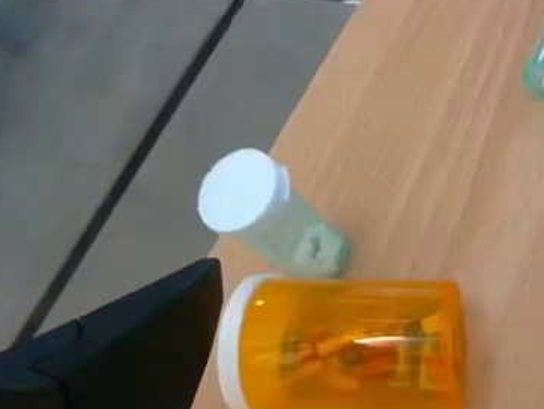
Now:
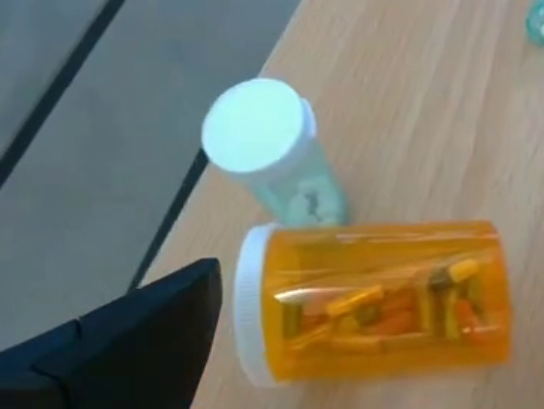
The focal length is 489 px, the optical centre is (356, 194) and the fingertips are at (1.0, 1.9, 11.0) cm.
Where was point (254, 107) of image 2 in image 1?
[237, 176]
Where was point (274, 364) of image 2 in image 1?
[252, 400]
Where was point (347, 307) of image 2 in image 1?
[333, 348]
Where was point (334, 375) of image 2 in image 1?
out of view
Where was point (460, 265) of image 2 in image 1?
[430, 319]
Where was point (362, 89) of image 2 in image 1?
[372, 141]
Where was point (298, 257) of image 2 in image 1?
[281, 302]
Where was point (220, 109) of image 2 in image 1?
[213, 176]
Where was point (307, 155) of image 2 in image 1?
[287, 214]
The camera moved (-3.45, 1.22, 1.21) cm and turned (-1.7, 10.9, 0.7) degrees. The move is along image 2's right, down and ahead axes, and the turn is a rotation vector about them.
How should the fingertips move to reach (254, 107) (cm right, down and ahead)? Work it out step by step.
Same point in image 1: (237, 176)
Lens distortion: small
With the camera's turn undone = (237, 176) rotated by (1.7, -10.9, -0.7) degrees = (132, 162)
Disparity in x = 132 − 254 = -122 px
Pixels from centre = 132 − 356 = -224 px
Depth = (focal length × move right − pixels from centre × move ahead) / disparity = (489 × (-3.45) − (-224) × 1.21) / (-122) = (-1687.05 − (-271.04)) / (-122) = -1416.01 / (-122) = 11.6 cm
Right of the camera = (x − centre x) × depth / focal length = (254 − 356) × 11.6 / 489 = -2.4 cm
Down from the camera = (y − centre y) × depth / focal length = (107 − 194) × 11.6 / 489 = -2.1 cm
Offset = (right, down, depth) − fingertips = (-2.4, -2.1, 11.6) − (1.0, 1.9, 11.0) = (-3.4, -4.0, 0.6) cm
If I closed now, would that point be between the fingertips? no
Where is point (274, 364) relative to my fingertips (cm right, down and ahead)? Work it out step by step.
Same point in image 1: (252, 400)
Lens distortion: small
With the camera's turn undone = (252, 400) rotated by (1.7, -10.9, -0.7) degrees = (154, 397)
Disparity in x = 154 − 274 = -120 px
Pixels from centre = 154 − 356 = -202 px
Depth = (focal length × move right − pixels from centre × move ahead) / disparity = (489 × (-3.45) − (-202) × 1.21) / (-120) = (-1687.05 − (-244.42)) / (-120) = -1442.63 / (-120) = 12.0 cm
Right of the camera = (x − centre x) × depth / focal length = (274 − 356) × 12.0 / 489 = -2.0 cm
Down from the camera = (y − centre y) × depth / focal length = (364 − 194) × 12.0 / 489 = 4.2 cm
Offset = (right, down, depth) − fingertips = (-2.0, 4.2, 12.0) − (1.0, 1.9, 11.0) = (-3.0, 2.3, 1.0) cm
If I closed now, would that point be between the fingertips? no
